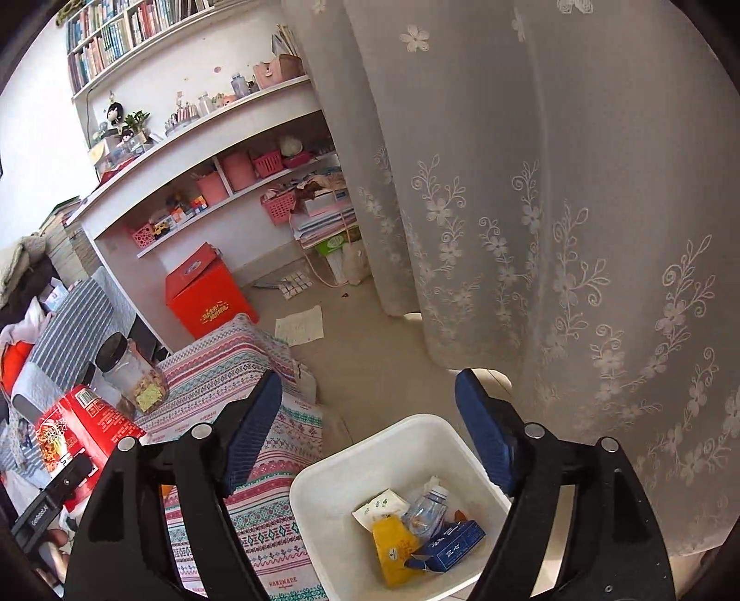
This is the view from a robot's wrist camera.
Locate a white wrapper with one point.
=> <379, 509>
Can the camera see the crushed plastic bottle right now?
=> Yep
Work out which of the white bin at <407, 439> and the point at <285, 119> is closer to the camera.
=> white bin at <407, 439>
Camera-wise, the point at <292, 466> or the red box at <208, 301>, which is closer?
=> point at <292, 466>
